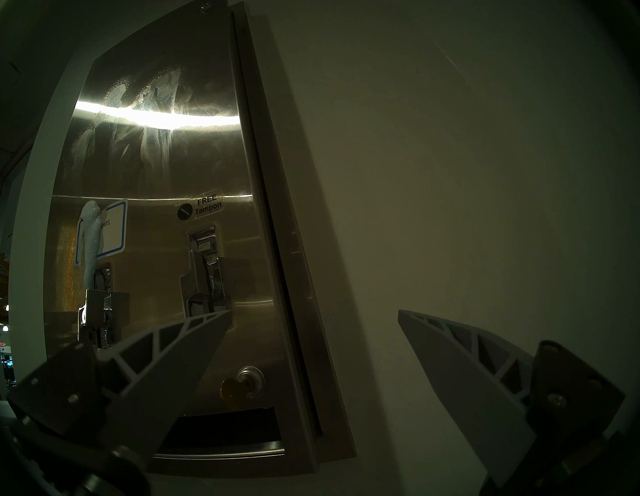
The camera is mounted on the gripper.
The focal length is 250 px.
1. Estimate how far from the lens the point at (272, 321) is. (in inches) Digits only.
7
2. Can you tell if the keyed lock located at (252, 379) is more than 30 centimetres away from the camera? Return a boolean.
False
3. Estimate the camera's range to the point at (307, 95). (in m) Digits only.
0.30
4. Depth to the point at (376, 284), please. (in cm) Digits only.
23
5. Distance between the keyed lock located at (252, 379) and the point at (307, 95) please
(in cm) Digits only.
32
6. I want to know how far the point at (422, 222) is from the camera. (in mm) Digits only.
241
